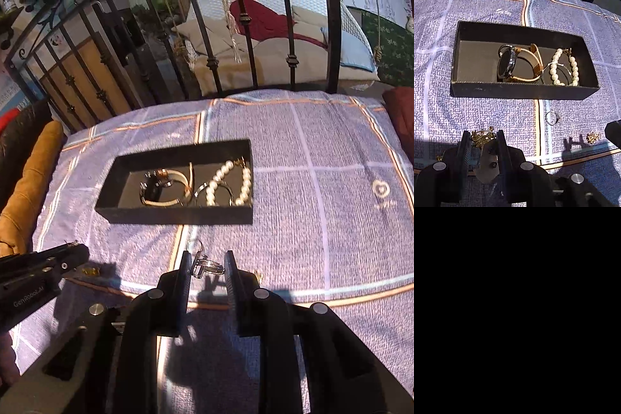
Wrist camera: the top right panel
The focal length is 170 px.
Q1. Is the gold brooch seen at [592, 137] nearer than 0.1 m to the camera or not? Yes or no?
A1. No

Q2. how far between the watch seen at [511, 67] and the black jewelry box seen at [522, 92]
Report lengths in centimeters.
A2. 3.4

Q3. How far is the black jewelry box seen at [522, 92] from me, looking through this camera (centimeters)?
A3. 20.6

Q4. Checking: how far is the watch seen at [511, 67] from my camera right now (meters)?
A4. 0.196

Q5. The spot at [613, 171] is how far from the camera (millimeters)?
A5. 222

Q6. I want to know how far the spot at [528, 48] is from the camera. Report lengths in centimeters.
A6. 25.6

